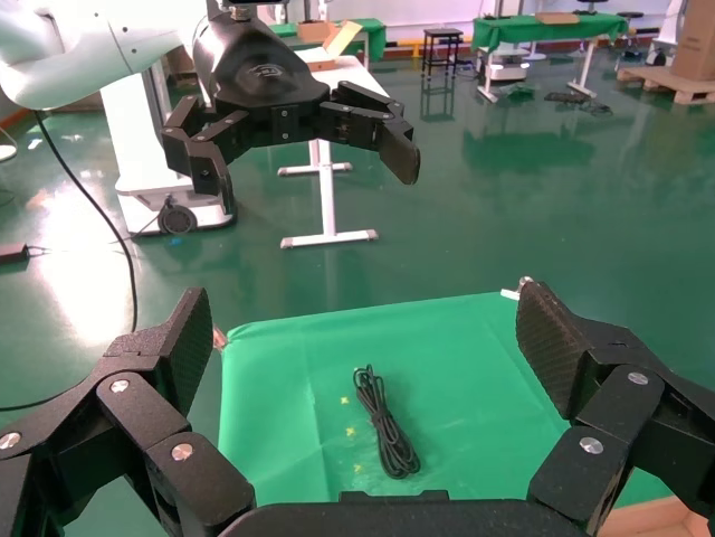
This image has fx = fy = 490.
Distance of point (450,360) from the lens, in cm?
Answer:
84.1
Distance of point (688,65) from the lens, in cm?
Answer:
288.4
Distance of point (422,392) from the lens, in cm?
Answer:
78.2
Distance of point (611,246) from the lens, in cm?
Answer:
133.0
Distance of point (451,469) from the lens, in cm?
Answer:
66.2
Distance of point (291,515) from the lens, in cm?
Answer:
6.8
